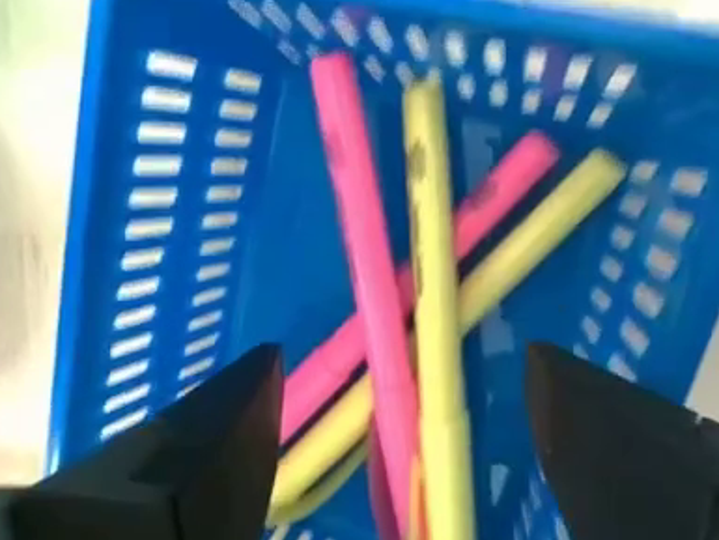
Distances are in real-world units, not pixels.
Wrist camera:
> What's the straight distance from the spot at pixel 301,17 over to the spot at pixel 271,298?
Roughly 8.1 cm
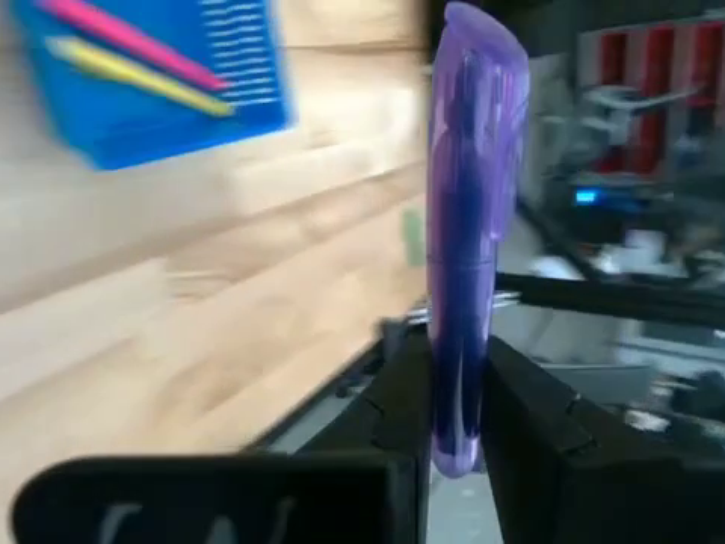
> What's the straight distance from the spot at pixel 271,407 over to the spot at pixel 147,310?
Roughly 16.6 cm
